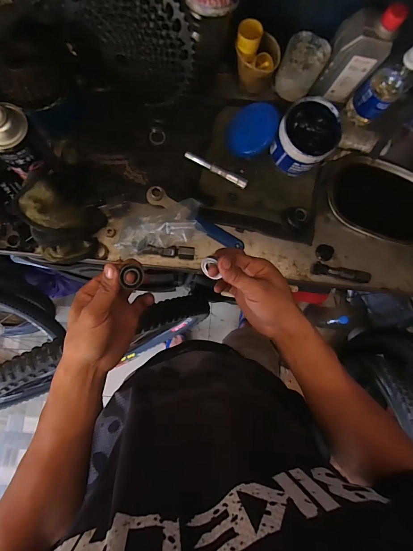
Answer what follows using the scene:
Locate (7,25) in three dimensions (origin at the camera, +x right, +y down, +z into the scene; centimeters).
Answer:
(-31.9, -39.9, 49.6)

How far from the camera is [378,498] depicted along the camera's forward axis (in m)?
0.221

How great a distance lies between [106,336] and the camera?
1.151 ft

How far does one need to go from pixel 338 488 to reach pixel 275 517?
0.056 metres

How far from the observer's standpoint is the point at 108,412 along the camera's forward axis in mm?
476

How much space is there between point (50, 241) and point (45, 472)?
1.049ft

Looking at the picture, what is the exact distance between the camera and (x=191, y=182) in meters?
0.569

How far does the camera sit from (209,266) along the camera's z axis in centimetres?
39.9

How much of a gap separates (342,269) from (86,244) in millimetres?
456

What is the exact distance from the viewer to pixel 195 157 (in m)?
0.570

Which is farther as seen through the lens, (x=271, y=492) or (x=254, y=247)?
(x=254, y=247)

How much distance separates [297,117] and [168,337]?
939 millimetres

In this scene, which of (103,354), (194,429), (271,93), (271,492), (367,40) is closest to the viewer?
(271,492)

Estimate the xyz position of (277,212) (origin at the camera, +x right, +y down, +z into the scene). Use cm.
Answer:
(13.1, -11.7, 57.1)

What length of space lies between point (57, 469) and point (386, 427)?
0.371 m

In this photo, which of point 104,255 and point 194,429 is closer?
point 194,429

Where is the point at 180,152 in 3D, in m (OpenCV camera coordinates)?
(-0.048, -0.229, 0.578)

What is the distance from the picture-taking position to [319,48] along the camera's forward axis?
532 millimetres

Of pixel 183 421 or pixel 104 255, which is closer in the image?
pixel 183 421

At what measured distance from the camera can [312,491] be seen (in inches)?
8.50

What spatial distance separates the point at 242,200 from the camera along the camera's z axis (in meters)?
0.572

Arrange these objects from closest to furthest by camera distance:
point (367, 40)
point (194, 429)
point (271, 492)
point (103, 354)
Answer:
point (271, 492), point (194, 429), point (103, 354), point (367, 40)

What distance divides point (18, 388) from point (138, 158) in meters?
0.533
